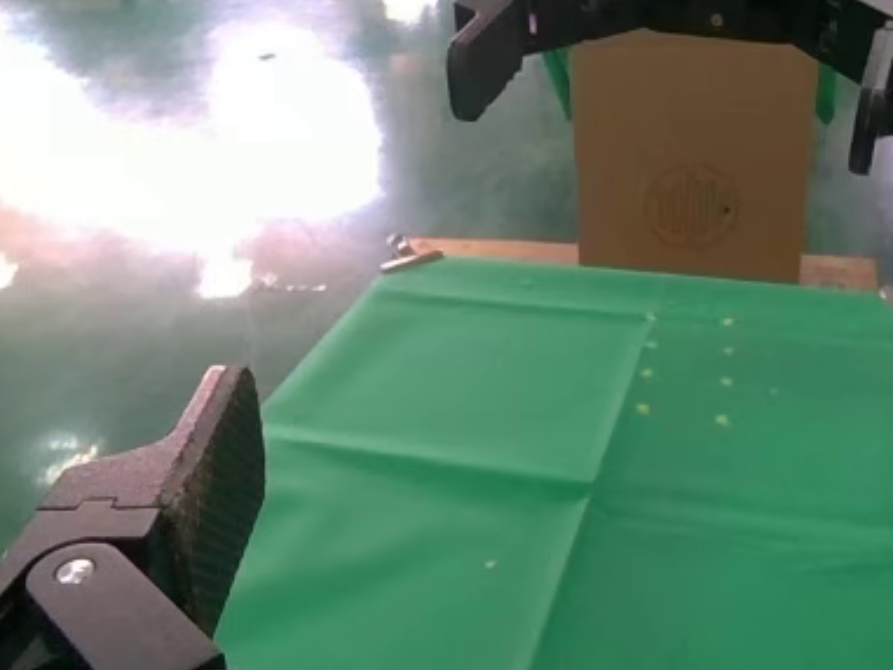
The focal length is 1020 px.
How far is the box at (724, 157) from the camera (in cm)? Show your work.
Real size ≈ 32.6 cm
Endpoints: (574, 144), (810, 165)
Size in the image = √((810 − 574)² + (165 − 144)²) = 237 px
Depth = focal length × real size ÷ size in the image = 1020 × 32.6 ÷ 237 = 140.3 cm
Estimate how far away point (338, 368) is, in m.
0.88
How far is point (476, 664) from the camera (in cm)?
63.1
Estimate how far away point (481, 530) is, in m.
0.72
